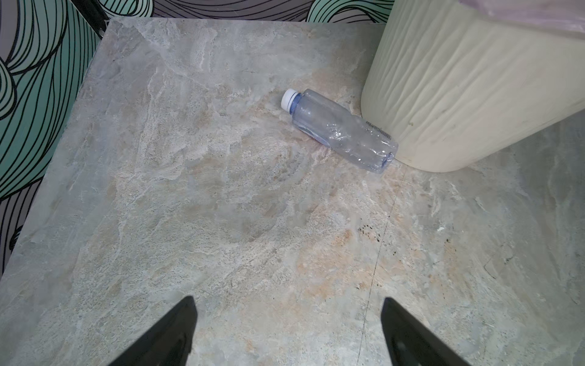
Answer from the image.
Relative move from jaws to the white cap? Reply in plain English.
0.9 centimeters right, 6.8 centimeters up and 28.2 centimeters forward in the hand's frame.

